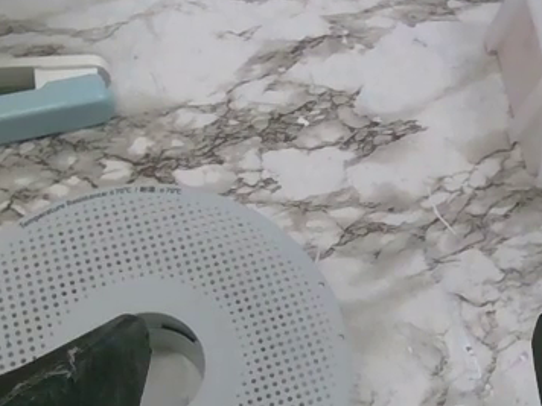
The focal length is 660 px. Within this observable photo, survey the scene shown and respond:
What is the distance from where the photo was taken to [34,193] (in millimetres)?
434

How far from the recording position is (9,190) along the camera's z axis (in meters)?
0.433

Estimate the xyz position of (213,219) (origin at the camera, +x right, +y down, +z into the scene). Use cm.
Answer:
(-2.9, 0.9, 36.0)

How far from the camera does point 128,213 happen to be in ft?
1.170

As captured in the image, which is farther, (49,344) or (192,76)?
(192,76)

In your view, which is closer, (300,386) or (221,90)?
(300,386)

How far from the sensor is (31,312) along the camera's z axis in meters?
0.328

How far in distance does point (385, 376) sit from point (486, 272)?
0.343 feet

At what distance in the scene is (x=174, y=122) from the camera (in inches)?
18.44

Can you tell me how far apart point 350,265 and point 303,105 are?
128 millimetres

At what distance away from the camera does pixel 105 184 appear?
0.441m

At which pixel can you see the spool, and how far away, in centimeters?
[341, 345], 33.2 centimeters

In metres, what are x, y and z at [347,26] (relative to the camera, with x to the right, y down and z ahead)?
(0.062, -0.139, 0.528)

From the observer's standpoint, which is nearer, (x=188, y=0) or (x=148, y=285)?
(x=148, y=285)

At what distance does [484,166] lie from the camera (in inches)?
18.74

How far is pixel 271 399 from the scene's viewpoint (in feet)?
1.041

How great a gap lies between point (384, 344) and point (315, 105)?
0.183 metres

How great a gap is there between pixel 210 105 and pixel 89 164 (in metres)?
0.091
